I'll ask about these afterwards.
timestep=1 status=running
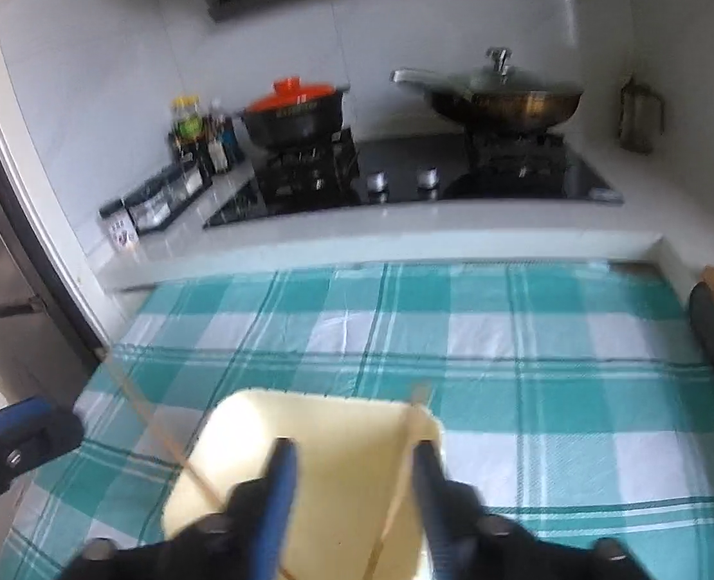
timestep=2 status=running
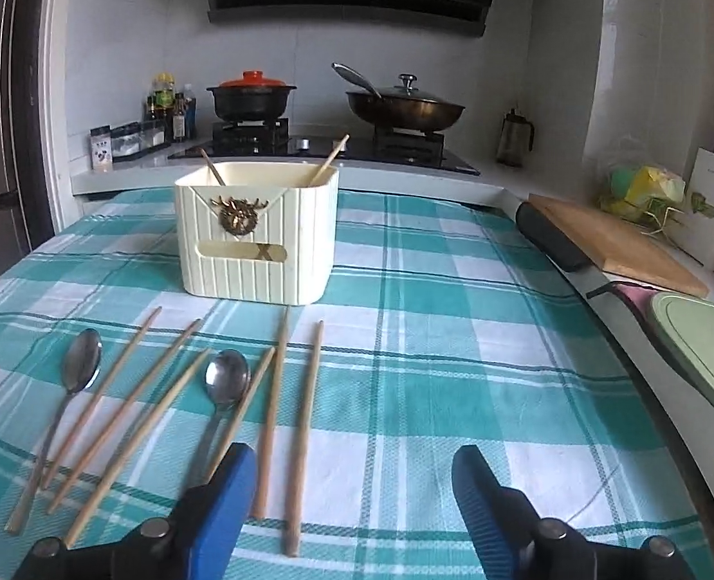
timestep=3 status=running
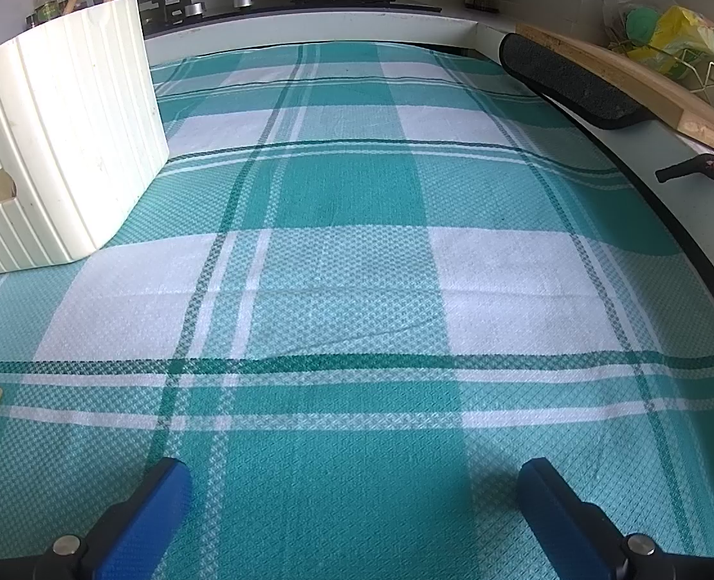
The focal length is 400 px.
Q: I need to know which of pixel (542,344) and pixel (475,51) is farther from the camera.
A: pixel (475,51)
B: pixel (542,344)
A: A
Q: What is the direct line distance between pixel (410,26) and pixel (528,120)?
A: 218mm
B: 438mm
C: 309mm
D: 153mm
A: C
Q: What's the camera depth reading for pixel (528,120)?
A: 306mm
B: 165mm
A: A
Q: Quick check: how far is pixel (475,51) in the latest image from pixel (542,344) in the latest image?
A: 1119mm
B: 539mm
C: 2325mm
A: B
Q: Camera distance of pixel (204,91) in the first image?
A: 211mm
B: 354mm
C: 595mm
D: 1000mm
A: D
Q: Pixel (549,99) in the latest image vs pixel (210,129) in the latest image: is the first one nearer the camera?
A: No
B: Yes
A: A
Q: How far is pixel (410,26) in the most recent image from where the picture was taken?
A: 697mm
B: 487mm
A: B
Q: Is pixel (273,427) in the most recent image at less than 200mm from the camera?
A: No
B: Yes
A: B
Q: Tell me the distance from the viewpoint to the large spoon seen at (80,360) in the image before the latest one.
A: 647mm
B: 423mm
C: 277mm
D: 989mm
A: C
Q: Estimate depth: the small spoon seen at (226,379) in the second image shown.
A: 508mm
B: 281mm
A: B
